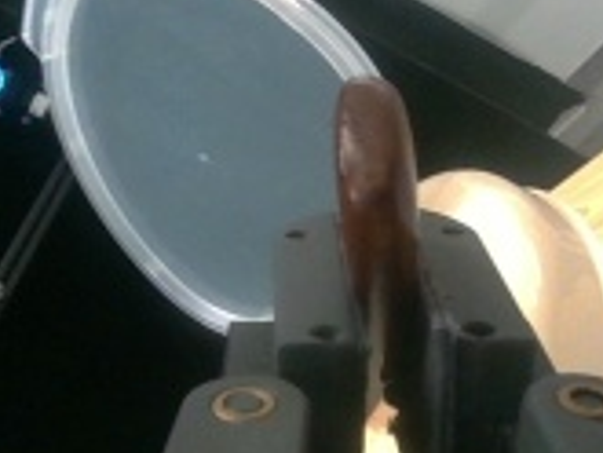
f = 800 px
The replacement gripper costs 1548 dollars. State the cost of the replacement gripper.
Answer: 1548 dollars
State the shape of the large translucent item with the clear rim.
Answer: Round, like a disc
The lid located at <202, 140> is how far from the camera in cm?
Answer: 25.9
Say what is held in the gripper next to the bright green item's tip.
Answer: The item at the gripper is not bright green; it is dark reddish-brown with a rounded tip.
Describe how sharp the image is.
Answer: Blurry and low resolution
